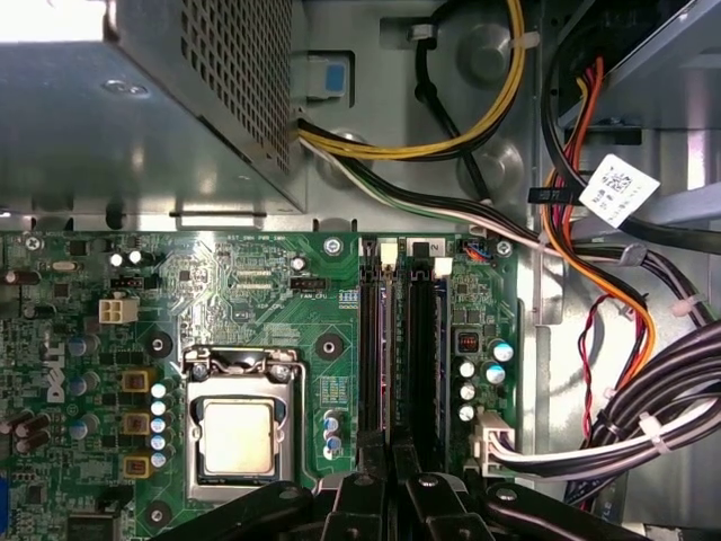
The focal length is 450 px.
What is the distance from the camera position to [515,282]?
189mm

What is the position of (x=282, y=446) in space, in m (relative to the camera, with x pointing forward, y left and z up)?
(0.187, 0.032, -0.072)

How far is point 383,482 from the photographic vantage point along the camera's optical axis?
4.34 inches

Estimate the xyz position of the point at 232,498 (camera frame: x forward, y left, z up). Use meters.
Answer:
(0.187, 0.053, -0.094)

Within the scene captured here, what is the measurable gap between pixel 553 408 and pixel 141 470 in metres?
0.179

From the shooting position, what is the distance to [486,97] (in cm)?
19.9

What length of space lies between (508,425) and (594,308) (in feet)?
0.193

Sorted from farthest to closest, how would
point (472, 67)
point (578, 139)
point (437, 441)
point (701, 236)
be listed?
1. point (472, 67)
2. point (437, 441)
3. point (578, 139)
4. point (701, 236)

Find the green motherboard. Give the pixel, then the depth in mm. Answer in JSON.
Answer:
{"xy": [259, 282], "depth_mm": 193}

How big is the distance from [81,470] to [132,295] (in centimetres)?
8.0

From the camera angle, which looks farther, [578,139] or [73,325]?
[73,325]

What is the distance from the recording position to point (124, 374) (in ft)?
0.611

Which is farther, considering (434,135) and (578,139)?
(434,135)

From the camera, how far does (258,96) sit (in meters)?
0.119

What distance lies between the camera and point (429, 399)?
18.1 centimetres

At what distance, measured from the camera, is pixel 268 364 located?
19.0cm

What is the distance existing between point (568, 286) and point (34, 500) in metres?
0.253

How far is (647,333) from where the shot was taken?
0.595 ft
